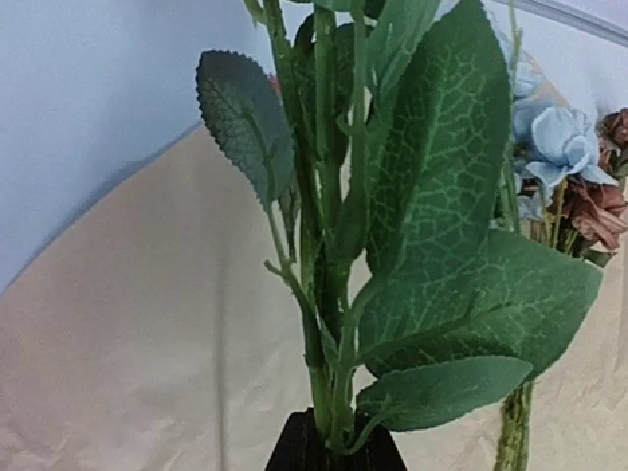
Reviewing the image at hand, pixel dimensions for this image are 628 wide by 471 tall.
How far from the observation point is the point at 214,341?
24.4 centimetres

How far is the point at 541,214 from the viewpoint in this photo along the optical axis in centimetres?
24.7

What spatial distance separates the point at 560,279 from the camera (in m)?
0.075

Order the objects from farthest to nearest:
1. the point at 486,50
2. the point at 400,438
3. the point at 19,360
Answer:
the point at 400,438 → the point at 19,360 → the point at 486,50

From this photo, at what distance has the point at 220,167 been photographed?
266 mm

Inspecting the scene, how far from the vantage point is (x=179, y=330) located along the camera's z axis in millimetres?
242

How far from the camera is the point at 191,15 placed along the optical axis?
283 mm

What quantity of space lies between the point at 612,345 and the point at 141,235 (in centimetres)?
34.4

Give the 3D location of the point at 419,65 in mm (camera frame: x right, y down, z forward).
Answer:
(18, -30, 74)

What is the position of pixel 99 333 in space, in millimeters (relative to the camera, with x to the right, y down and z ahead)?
(-119, 56, 232)

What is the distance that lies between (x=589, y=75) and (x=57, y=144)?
0.440 m

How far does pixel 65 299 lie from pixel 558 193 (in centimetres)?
30.0

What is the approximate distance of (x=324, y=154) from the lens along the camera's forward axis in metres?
0.085

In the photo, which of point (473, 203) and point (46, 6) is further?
point (46, 6)

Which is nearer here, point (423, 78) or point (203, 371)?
point (423, 78)

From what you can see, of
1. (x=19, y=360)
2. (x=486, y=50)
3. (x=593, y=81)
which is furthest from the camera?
(x=593, y=81)

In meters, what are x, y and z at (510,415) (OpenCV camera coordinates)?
(0.120, 0.114, 0.253)

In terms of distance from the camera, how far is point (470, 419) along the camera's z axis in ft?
0.867

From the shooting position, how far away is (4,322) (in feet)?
0.722

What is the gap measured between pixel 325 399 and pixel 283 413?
6.80 inches

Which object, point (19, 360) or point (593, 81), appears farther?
point (593, 81)

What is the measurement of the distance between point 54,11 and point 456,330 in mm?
331

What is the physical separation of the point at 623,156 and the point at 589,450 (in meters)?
0.235
